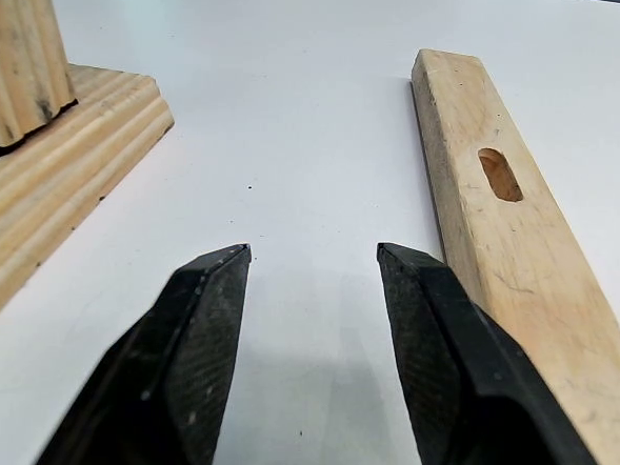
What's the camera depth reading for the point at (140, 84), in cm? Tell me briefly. Estimated at 16.0cm.
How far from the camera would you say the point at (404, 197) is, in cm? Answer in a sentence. It's about 14.7cm away.
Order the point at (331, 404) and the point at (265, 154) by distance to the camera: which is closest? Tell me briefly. Closer: the point at (331, 404)
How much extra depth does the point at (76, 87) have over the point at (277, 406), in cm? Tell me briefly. Roughly 6.5cm farther from the camera.
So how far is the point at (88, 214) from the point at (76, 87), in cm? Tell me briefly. roughly 6.7cm
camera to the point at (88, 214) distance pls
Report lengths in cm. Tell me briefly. About 13.4cm from the camera.
